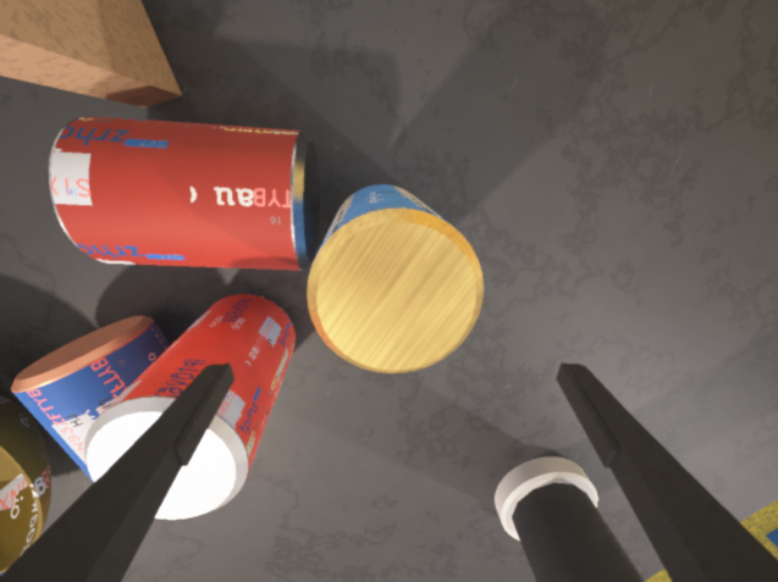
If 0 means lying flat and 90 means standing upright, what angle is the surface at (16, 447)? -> 68°.
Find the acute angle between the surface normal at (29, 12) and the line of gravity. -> 90°.
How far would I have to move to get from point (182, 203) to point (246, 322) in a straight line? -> 3.1 in.
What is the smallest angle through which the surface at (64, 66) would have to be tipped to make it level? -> 90°.
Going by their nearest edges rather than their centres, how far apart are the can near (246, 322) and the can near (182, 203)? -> 1.2 in.
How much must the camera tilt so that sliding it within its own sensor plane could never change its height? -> 21°.
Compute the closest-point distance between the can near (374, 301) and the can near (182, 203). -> 0.3 in.
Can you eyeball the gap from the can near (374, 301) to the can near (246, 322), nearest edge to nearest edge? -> 2.2 in.
